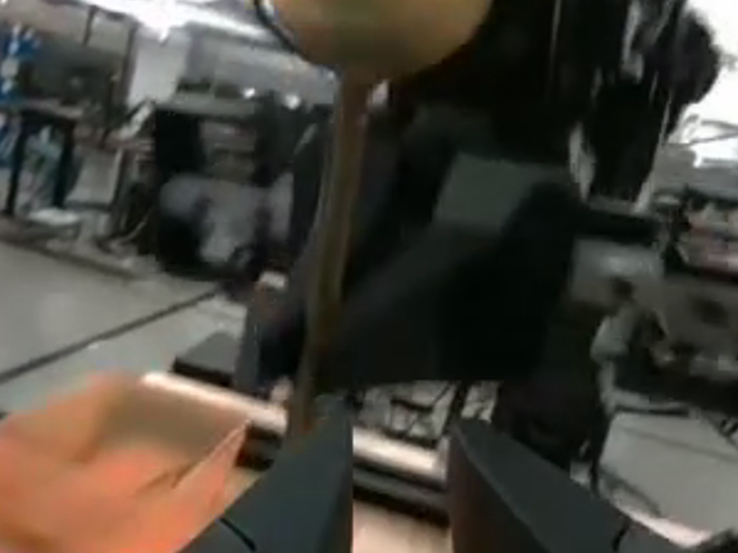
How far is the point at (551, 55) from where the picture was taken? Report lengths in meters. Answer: The camera is 0.217 m from the point at (551, 55).
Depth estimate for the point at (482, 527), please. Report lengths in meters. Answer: Roughly 0.084 m.
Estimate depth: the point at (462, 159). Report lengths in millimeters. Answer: Estimated at 202 mm.
